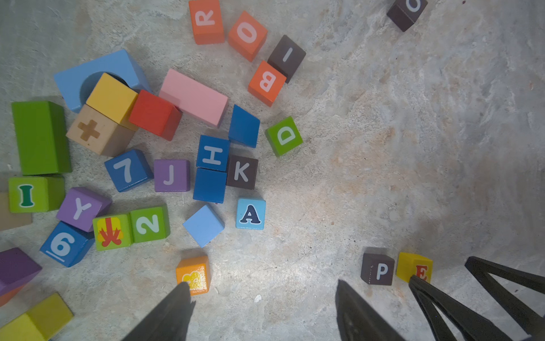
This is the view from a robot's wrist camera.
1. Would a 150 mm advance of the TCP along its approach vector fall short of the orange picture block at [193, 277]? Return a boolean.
False
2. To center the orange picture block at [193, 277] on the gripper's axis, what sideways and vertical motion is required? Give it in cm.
Left: 6.8 cm and down: 7.2 cm
